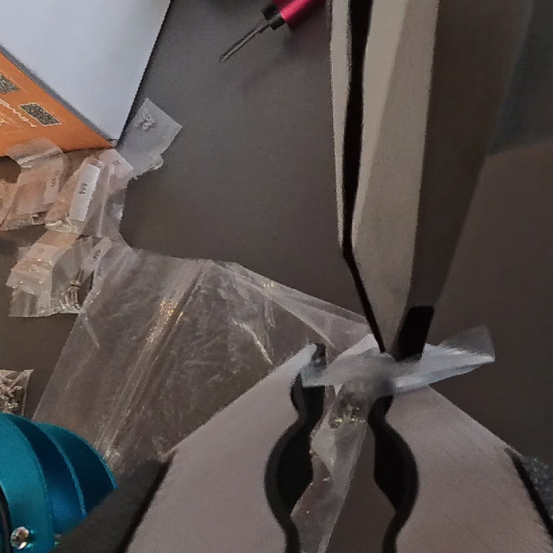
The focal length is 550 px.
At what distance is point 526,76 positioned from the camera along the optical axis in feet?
0.29

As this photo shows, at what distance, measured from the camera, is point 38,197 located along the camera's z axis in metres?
0.36

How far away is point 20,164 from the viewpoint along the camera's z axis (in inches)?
15.45

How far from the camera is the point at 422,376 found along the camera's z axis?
11.6 centimetres

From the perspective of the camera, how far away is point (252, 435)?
0.10 meters

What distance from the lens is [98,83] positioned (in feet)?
1.13

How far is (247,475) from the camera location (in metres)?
0.09

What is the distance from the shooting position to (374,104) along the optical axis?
0.09 m

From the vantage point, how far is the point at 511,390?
171 millimetres
